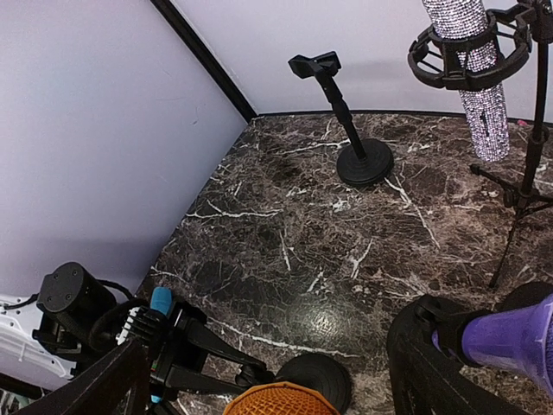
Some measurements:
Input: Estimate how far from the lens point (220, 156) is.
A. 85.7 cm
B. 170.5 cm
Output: A. 85.7 cm
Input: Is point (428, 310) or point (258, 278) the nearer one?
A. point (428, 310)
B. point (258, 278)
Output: A. point (428, 310)
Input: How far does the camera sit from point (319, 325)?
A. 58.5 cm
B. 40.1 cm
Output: B. 40.1 cm
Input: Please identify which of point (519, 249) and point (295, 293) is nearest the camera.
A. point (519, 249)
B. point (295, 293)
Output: A. point (519, 249)
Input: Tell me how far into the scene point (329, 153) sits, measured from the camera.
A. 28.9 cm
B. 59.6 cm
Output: B. 59.6 cm
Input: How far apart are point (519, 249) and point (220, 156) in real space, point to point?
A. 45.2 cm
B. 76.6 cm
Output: B. 76.6 cm
